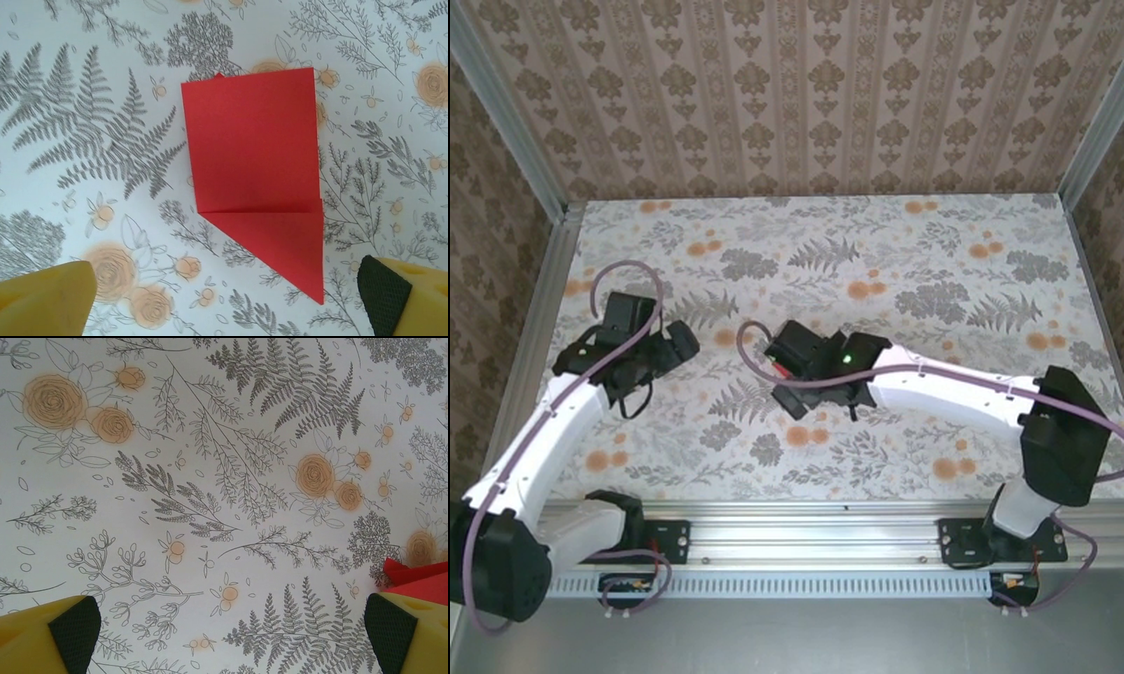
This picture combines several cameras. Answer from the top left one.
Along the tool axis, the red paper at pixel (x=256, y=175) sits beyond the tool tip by 123 mm.
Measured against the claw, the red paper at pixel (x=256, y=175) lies right.
